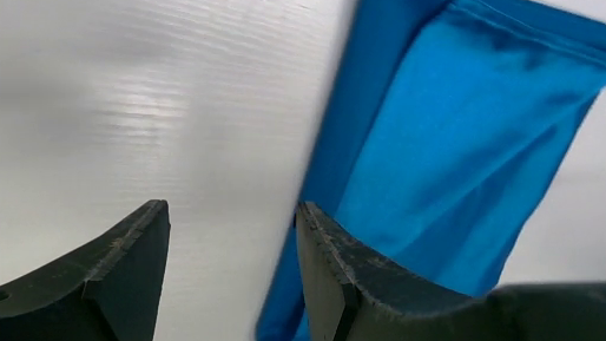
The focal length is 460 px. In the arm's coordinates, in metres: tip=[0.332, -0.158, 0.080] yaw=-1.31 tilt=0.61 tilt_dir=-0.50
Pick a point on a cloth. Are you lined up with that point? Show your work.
Cloth: pixel (465, 92)
Where the gripper would land if lowered vertically: (168, 133)
Offset right in the picture ≈ 0.182 m
Offset up in the picture ≈ -0.008 m (measured parallel to the ground, though from here the point appears above the landing spot)
Picture right, in the arm's axes = (cos(yaw), sin(yaw)) = (cos(-1.31), sin(-1.31)) = (0.258, -0.966)
Picture up, in the arm's axes = (-sin(yaw), cos(yaw)) = (0.966, 0.258)
Move = offset right × picture right + offset up × picture up = 0.182 × (0.258, -0.966) + (-0.008) × (0.966, 0.258) = (0.039, -0.178) m
New position = tip + move = (0.332, -0.158) + (0.039, -0.178) = (0.371, -0.336) m
Distance to move = √(0.039² + (-0.178)²) = 0.182 m
Lined up (within 0.02 m)? 0.182 ≥ 0.02, so no
